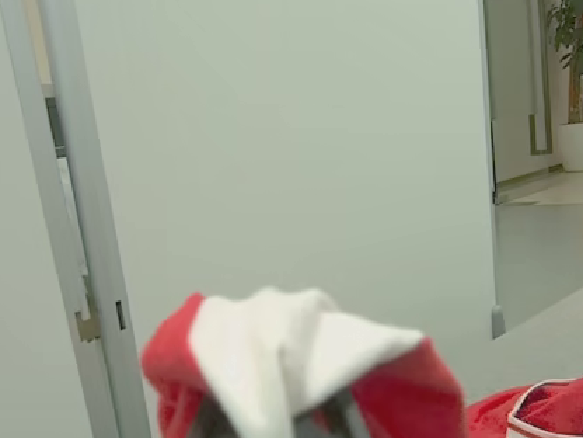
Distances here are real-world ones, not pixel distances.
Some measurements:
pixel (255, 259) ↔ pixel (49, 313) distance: 0.317 m
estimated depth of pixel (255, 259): 0.962 m
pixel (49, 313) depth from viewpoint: 0.734 m
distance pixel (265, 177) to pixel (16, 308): 0.404 m
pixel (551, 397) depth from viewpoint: 0.462 m
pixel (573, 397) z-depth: 0.445 m
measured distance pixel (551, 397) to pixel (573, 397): 0.019 m
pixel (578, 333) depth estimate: 0.856 m
